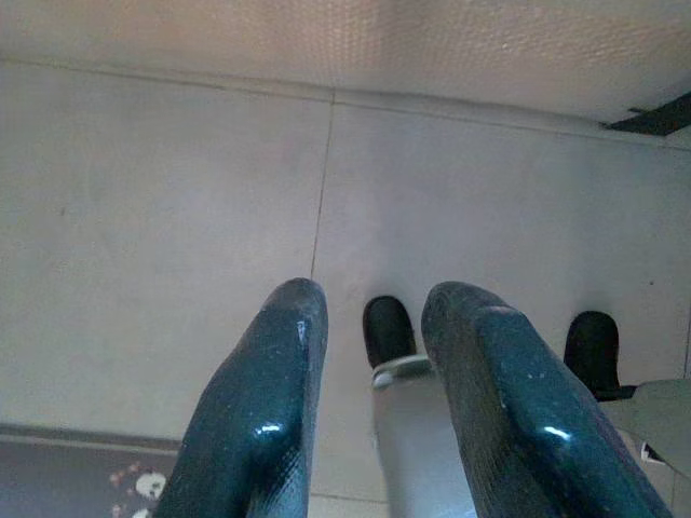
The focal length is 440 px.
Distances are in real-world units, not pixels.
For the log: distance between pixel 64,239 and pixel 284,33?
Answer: roughly 44.1 cm
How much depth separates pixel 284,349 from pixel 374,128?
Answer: roughly 58.3 cm
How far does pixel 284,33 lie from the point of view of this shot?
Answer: roughly 49.9 cm
